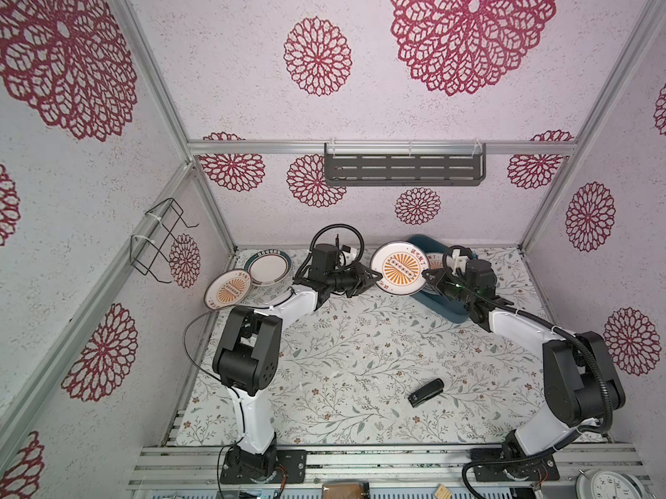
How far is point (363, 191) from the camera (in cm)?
110.3
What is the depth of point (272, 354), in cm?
52.7
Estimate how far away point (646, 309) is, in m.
0.756
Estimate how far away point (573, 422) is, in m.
0.469
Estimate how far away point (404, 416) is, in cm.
83.3
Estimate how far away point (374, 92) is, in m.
0.851
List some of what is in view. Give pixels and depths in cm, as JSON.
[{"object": "black stapler", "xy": [436, 387], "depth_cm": 84.8}]
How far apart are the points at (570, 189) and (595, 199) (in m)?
0.124
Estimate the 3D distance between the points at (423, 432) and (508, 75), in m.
0.971
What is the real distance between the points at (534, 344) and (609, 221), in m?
0.567
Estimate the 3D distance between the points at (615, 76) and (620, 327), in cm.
65.8
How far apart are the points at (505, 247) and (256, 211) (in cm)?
98.3
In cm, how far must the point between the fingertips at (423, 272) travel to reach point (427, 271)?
1.6
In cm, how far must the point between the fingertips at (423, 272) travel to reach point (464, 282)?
17.4
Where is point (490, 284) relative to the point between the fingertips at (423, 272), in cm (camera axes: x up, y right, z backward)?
-3.2, 11.9, 19.4
